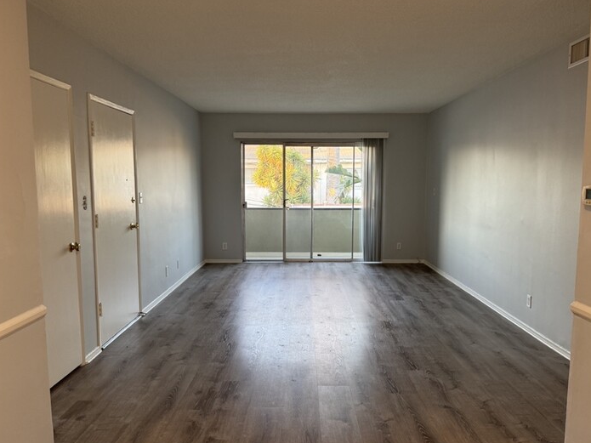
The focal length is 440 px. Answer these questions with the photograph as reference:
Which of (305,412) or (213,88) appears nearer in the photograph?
(305,412)

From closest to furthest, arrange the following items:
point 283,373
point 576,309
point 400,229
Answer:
1. point 576,309
2. point 283,373
3. point 400,229

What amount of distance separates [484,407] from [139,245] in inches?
137

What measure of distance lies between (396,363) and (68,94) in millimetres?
3130

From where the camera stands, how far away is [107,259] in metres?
3.80

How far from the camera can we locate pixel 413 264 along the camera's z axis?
24.1ft

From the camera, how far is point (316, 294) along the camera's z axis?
540cm

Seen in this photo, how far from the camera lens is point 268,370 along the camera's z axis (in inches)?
126

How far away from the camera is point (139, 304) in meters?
4.55

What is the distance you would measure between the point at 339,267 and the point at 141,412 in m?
4.79

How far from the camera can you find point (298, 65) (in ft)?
13.7

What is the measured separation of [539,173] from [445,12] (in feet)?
5.86

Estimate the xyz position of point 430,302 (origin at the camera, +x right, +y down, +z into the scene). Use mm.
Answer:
(1581, 945, 5044)

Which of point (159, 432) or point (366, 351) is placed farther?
point (366, 351)

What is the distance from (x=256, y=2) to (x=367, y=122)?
15.8 ft

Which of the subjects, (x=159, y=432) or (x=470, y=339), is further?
(x=470, y=339)

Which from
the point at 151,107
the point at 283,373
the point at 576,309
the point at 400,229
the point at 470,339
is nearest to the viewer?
the point at 576,309

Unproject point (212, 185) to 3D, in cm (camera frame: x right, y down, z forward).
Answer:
(-140, -60, 745)

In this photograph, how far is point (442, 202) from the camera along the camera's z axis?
259 inches

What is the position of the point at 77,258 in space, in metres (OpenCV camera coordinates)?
(-1.61, 0.27, 3.29)

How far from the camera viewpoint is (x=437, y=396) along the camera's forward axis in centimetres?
280

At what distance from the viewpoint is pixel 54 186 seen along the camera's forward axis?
299 centimetres

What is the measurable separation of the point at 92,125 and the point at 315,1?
199 cm
